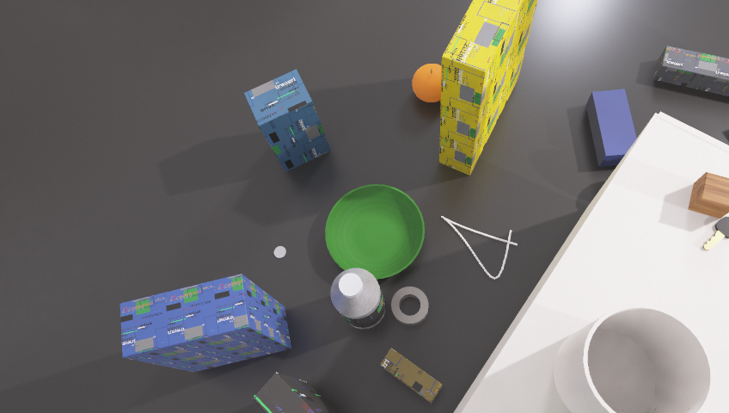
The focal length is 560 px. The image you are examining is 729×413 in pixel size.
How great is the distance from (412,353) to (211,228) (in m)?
0.39

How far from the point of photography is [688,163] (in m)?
0.58

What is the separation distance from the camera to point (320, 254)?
0.90 m

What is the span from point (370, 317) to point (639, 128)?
1.769 feet

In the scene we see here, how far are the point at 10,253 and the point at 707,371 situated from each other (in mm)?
1026

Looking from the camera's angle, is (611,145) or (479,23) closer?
(479,23)

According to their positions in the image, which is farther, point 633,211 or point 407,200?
point 407,200

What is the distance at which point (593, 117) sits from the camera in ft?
2.97

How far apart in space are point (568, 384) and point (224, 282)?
402 mm

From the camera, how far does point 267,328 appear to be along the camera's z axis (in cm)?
73.9

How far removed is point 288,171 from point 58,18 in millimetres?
621

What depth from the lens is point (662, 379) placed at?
19.39 inches

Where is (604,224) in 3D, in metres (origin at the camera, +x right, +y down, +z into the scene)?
(0.244, 0.019, 0.568)

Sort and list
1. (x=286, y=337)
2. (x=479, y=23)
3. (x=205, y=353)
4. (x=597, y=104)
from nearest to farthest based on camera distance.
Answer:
(x=479, y=23), (x=205, y=353), (x=286, y=337), (x=597, y=104)

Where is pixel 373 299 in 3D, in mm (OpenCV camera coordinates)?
(12, 125, 748)

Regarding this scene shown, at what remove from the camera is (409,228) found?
0.89m

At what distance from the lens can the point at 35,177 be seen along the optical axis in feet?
3.33

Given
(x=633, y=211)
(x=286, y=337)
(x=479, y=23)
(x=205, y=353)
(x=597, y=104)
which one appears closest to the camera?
(x=633, y=211)

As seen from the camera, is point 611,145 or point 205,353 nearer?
point 205,353

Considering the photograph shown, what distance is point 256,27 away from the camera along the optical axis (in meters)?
1.08

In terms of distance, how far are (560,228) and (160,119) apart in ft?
2.38

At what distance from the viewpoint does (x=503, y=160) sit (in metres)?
0.92

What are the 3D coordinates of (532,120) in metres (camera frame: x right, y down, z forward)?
(0.283, -0.144, 0.940)
